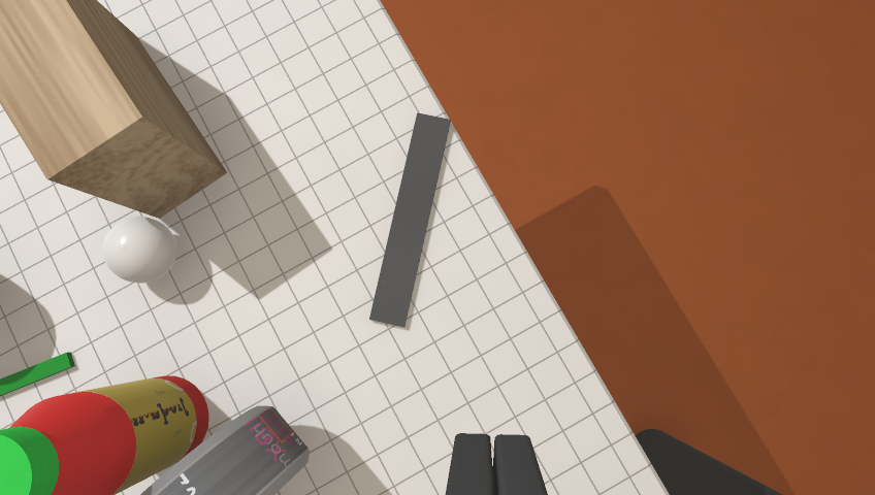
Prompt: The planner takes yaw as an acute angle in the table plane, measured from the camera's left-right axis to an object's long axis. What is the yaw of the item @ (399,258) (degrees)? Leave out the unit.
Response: 78

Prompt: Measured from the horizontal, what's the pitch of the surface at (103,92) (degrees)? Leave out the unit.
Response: 0

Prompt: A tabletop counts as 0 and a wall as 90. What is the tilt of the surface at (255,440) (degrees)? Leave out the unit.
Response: 61

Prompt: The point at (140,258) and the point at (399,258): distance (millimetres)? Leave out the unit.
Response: 129

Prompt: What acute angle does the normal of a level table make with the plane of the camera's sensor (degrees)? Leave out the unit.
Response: 83

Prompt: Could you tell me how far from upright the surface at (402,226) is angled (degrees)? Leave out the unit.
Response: 90

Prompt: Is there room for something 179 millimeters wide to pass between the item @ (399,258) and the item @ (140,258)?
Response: Nope.

